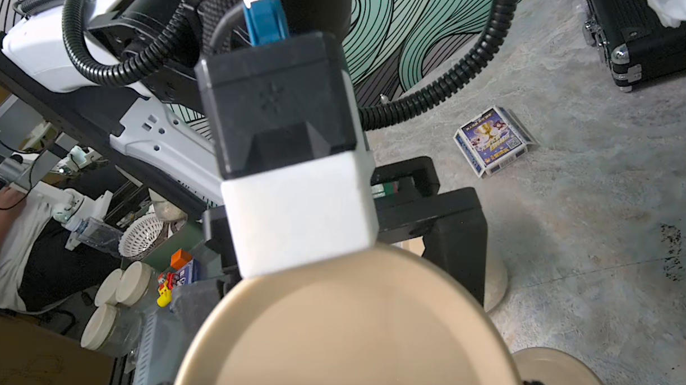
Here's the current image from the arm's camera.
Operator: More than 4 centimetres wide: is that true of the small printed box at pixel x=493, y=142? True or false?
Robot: True.
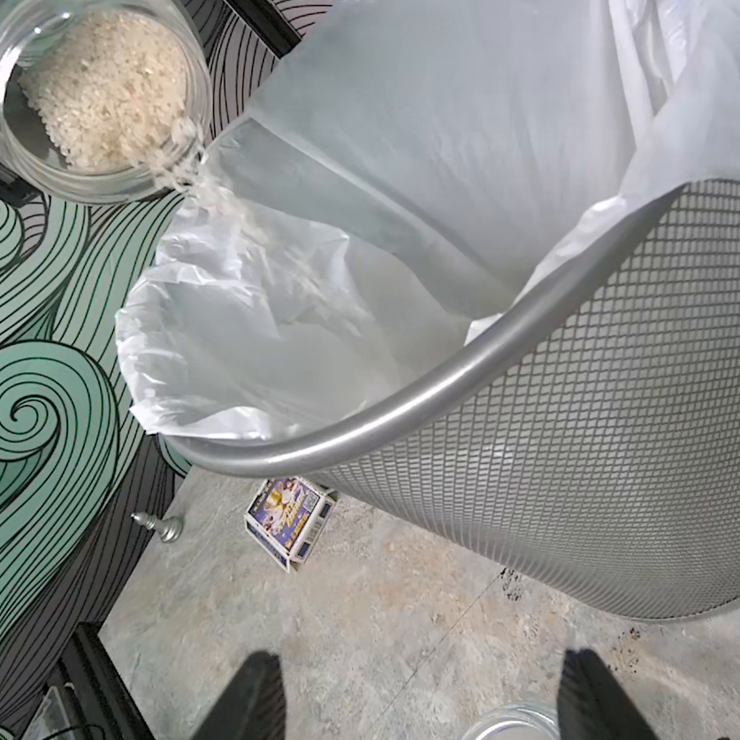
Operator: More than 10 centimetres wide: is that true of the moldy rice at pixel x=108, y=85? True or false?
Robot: False.
